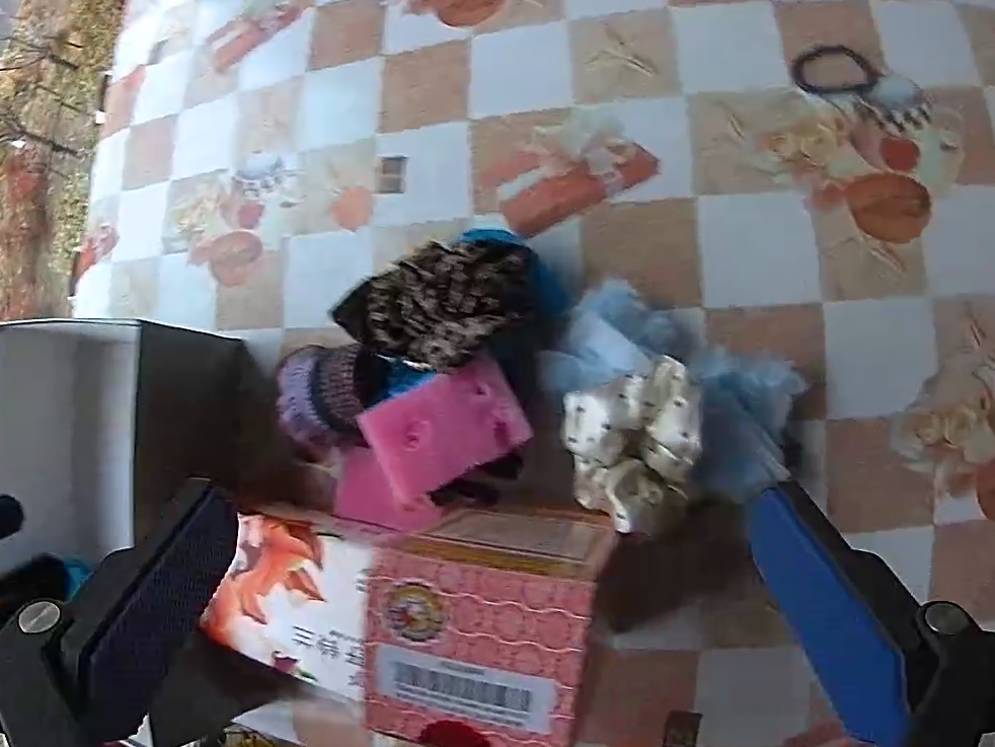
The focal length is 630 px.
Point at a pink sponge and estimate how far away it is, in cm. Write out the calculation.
Position in the image: (454, 424)
Edge pixels: (379, 460), (512, 394)
Size in the image = sqrt((512 - 379)^2 + (460 - 394)^2) = 148 px
Real size: about 6.9 cm
Distance = focal length * real size / size in the image = 630 * 6.9 / 148 = 29.4 cm
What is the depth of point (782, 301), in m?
0.308
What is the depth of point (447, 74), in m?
0.392
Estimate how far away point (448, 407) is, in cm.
28.2
